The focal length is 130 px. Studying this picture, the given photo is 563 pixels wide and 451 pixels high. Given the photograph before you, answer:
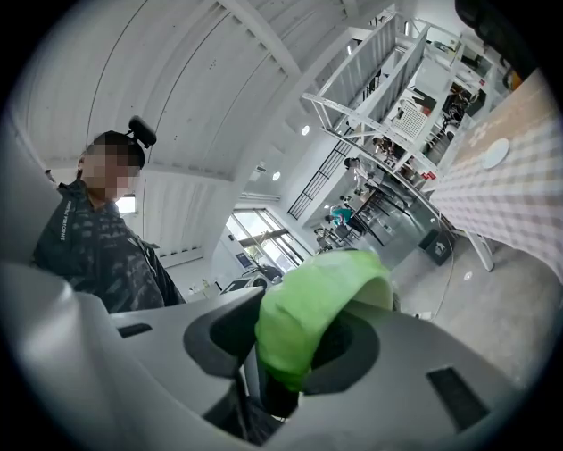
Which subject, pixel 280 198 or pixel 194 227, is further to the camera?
pixel 280 198

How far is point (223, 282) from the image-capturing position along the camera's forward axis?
2560 millimetres

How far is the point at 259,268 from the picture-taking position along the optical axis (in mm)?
2609

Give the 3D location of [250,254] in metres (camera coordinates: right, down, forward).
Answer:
(-0.982, 0.903, 4.145)

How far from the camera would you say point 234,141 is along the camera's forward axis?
1660mm

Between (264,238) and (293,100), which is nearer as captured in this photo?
(293,100)

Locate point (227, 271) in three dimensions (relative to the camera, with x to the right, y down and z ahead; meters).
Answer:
(-1.222, 1.030, 2.842)

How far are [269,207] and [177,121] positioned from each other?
5794mm

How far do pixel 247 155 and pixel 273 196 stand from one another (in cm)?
541.0

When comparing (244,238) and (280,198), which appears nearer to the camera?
(244,238)

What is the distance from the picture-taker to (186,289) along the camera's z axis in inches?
77.77

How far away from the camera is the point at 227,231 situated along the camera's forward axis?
381.3 cm

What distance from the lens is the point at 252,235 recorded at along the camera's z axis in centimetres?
488.6

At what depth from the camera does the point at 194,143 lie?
4.244ft

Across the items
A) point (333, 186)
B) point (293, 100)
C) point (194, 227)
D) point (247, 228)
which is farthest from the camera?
point (333, 186)

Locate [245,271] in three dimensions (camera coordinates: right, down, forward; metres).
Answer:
(-0.864, 1.130, 3.131)

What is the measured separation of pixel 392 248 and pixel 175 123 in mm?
3131

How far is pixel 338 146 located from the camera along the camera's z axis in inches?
211.85

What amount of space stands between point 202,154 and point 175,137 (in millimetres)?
417

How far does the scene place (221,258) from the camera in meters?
3.028

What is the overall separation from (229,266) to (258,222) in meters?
3.080

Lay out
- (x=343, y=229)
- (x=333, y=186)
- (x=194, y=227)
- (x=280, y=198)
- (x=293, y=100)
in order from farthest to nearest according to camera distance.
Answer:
(x=280, y=198) > (x=333, y=186) > (x=343, y=229) > (x=194, y=227) > (x=293, y=100)

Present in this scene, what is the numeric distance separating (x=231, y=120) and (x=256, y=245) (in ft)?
12.377
